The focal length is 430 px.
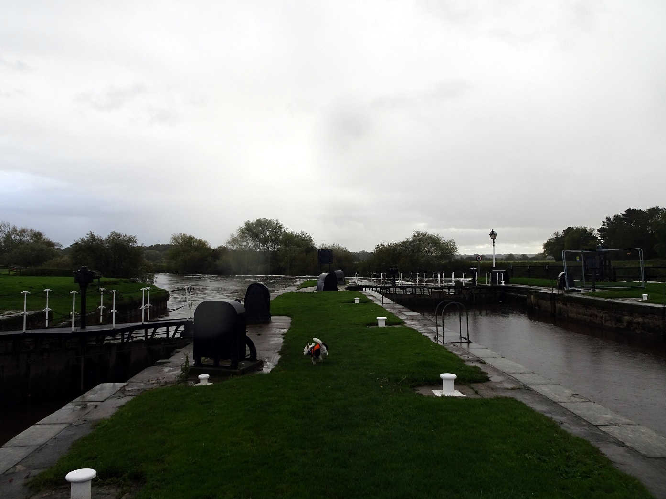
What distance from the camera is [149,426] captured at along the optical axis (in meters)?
4.97

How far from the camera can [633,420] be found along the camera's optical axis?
746 centimetres

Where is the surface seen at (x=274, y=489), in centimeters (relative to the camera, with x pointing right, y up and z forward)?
(-49, -199, 352)

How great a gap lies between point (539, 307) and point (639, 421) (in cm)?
1881

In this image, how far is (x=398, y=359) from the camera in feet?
27.0

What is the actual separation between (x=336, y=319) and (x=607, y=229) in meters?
57.6

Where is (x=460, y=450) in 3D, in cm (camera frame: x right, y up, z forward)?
(127, -200, 425)

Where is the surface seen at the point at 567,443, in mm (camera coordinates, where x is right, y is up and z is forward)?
(2405, -1996, 4401)

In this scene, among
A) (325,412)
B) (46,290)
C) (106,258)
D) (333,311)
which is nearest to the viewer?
(325,412)

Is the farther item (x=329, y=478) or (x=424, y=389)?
(x=424, y=389)

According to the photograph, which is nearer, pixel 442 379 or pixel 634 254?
pixel 442 379

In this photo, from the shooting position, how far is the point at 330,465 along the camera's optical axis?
394 cm

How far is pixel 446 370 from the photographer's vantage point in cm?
739

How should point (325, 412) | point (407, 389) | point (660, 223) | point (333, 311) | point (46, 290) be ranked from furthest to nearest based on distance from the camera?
point (660, 223) > point (333, 311) > point (46, 290) > point (407, 389) > point (325, 412)

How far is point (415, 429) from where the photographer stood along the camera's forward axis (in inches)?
188

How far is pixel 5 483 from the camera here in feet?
12.4

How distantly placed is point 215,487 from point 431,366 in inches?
196

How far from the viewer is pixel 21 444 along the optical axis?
15.4 ft

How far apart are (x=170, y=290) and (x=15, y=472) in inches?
1465

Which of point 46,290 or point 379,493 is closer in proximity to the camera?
point 379,493

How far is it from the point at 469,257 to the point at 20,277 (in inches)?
1837

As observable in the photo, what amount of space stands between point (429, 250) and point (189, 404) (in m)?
43.4

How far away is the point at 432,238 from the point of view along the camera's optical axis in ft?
156
